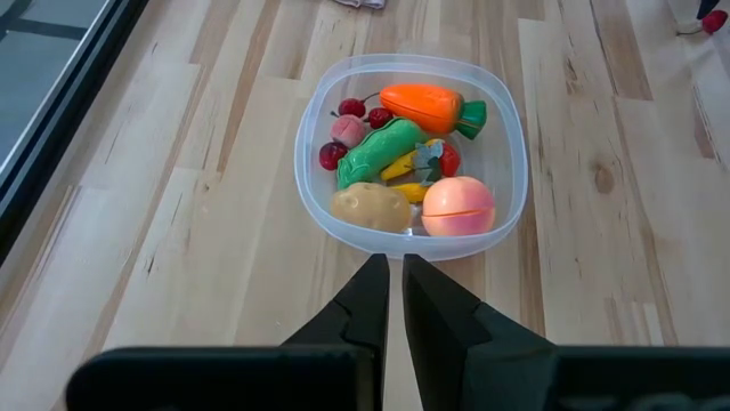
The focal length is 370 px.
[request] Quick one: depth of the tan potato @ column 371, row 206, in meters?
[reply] 0.271 m
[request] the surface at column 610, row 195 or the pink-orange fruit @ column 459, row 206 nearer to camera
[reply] The pink-orange fruit @ column 459, row 206
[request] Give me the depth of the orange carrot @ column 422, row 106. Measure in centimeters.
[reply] 30.5 cm
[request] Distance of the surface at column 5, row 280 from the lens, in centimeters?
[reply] 26.9 cm
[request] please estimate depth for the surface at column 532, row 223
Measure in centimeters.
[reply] 31.1 cm
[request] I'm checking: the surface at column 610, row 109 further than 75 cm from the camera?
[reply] No
